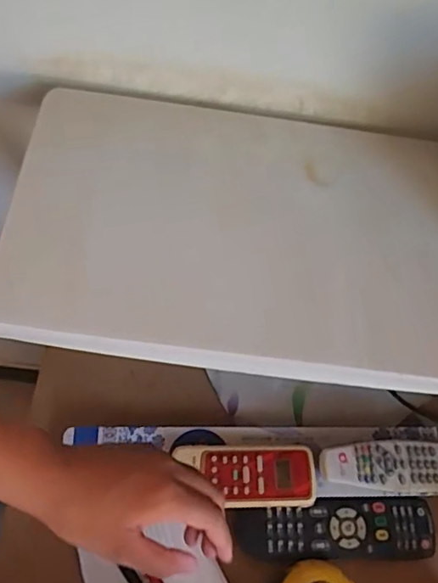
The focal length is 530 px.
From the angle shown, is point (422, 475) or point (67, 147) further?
point (422, 475)

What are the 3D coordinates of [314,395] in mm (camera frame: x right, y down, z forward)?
(98, 105, 542)

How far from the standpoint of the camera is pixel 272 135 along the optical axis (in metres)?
0.40

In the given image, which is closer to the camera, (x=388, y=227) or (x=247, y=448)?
(x=388, y=227)

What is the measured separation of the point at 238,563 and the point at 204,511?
6.29 inches

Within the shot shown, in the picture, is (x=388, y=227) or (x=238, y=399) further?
(x=238, y=399)

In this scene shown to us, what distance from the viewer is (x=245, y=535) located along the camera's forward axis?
48.6cm

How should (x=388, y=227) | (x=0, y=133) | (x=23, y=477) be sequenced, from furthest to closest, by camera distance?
1. (x=0, y=133)
2. (x=388, y=227)
3. (x=23, y=477)

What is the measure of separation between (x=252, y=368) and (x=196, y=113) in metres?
0.20

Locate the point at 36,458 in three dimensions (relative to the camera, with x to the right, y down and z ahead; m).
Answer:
(-0.115, 0.105, 0.338)

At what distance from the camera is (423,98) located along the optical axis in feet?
1.27

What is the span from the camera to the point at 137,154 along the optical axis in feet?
1.29

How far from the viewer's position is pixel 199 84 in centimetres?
40.4

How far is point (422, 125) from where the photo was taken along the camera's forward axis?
1.324 ft

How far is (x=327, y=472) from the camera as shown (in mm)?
494

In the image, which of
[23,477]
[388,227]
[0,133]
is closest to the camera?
[23,477]

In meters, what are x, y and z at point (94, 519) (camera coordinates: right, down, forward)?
(-0.078, 0.144, 0.339)

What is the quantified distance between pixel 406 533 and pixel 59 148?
453 millimetres

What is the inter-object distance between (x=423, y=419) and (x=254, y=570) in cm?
23.2

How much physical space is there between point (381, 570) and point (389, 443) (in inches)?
4.76

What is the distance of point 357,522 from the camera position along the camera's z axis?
0.50 metres

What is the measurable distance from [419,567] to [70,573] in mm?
324

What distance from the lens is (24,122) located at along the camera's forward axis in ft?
1.56
